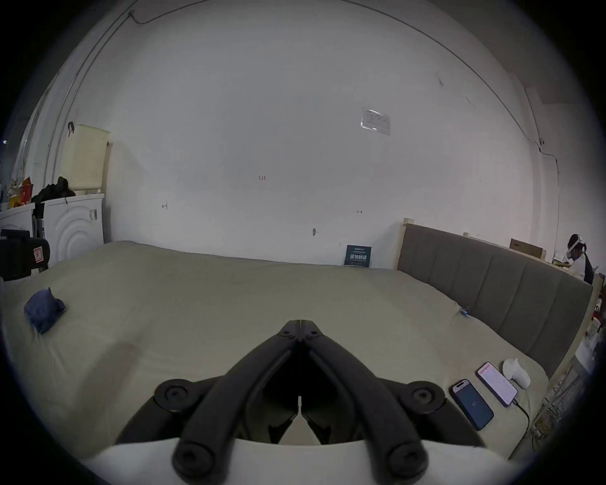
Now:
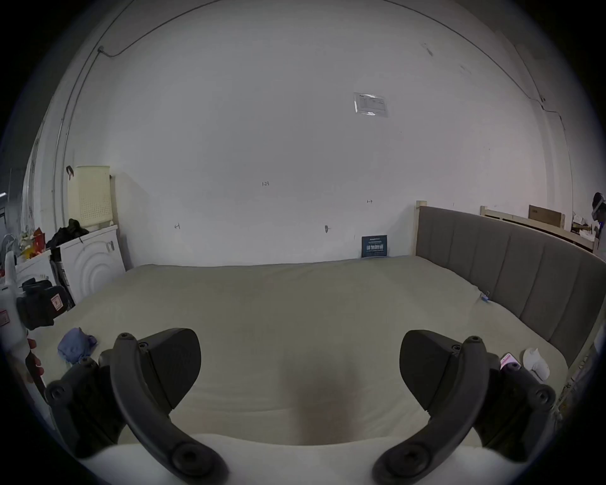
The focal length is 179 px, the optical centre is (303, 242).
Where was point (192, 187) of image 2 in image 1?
[187, 168]
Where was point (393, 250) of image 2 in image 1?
[375, 263]
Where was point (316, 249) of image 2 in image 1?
[301, 251]
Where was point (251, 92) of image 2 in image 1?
[265, 87]
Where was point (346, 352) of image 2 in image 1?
hidden
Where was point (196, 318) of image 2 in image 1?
[170, 298]
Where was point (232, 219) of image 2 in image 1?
[222, 208]
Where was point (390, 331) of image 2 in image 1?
[372, 333]
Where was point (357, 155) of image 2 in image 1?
[354, 166]
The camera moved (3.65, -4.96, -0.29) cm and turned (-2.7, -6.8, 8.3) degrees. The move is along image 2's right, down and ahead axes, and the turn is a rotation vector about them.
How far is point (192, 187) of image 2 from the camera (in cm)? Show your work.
Match in image 1: (187, 168)
Lens distortion: too large to triangulate
Depth by eye ≈ 94.6 cm
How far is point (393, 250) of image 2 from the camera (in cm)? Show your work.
Match in image 1: (375, 263)
Lens distortion: too large to triangulate
Depth by eye ≈ 109.9 cm
